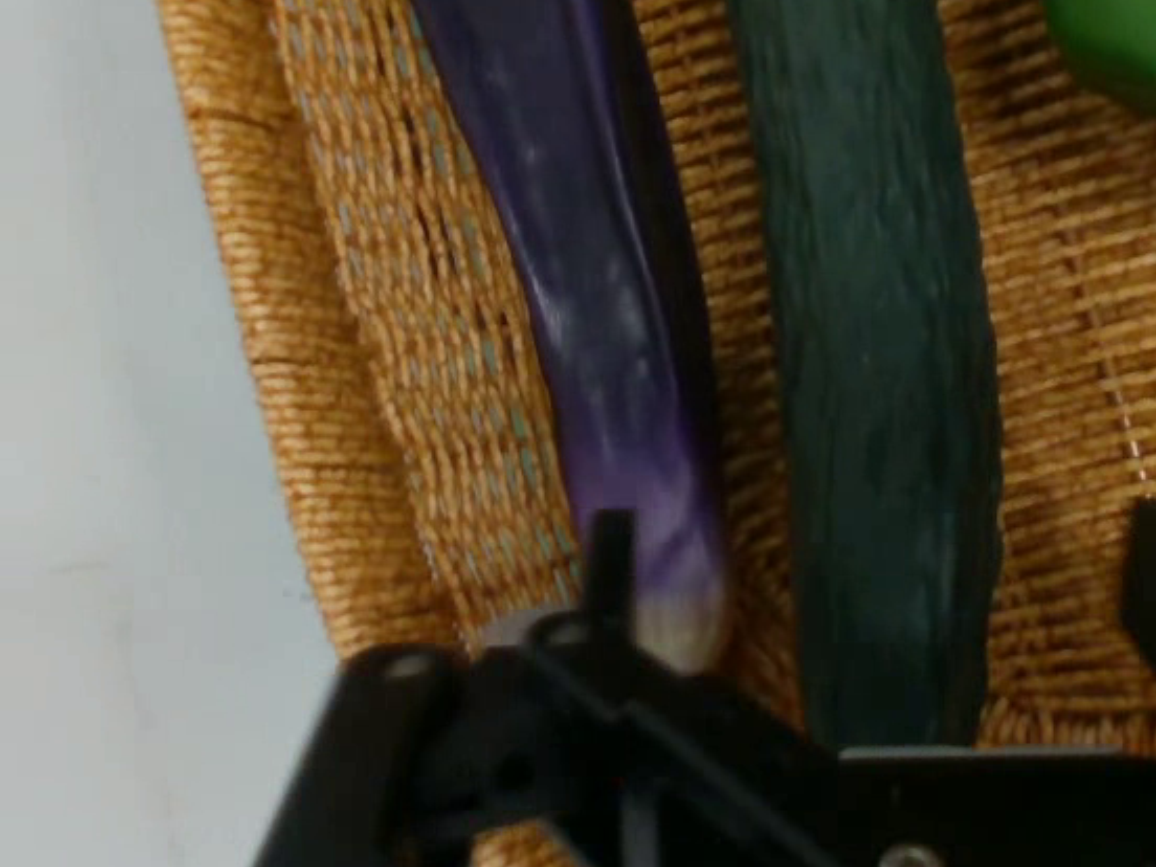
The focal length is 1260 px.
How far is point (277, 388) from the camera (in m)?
0.224
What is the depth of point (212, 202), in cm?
22.7
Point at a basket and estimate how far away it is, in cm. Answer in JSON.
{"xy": [313, 325], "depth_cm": 23.3}
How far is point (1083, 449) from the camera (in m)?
0.238
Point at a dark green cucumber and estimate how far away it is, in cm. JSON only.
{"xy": [880, 325], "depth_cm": 19.4}
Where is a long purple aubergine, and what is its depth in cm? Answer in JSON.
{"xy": [585, 281], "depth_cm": 24.0}
